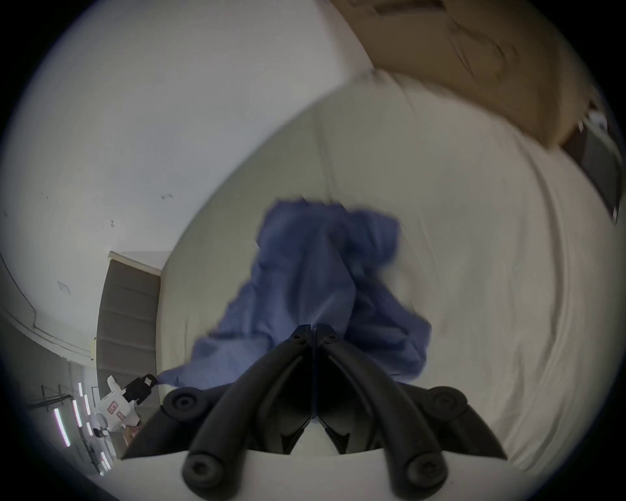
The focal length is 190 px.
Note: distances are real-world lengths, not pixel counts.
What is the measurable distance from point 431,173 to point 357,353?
214 millimetres

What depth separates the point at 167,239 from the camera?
77.4cm

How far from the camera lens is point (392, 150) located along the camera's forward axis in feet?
0.732

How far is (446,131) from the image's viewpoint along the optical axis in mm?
181

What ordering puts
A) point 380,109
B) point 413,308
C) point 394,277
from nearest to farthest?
1. point 413,308
2. point 394,277
3. point 380,109

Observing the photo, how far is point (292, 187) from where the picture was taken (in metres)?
0.318

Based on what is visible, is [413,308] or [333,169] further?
[333,169]

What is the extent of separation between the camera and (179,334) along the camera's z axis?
433 mm

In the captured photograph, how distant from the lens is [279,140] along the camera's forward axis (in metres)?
0.439

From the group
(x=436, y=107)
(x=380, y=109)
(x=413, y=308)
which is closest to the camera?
(x=413, y=308)

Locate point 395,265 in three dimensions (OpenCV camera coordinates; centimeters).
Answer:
(8.4, 1.5, 17.5)

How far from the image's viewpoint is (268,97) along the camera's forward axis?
452mm

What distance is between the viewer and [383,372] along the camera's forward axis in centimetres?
6.0

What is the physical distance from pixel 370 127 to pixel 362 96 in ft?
0.488

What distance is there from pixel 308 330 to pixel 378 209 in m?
0.164

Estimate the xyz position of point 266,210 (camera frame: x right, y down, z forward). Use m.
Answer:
(-0.089, -0.077, 0.340)

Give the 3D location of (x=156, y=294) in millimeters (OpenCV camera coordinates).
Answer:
(-927, 256, 825)

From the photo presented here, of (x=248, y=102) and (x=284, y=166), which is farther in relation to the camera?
(x=248, y=102)

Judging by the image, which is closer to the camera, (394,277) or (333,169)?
(394,277)

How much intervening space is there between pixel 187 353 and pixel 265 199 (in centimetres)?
45.1

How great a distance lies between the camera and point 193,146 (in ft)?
1.631

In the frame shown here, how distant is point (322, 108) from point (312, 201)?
32.4cm

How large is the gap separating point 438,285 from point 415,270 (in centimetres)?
2.7
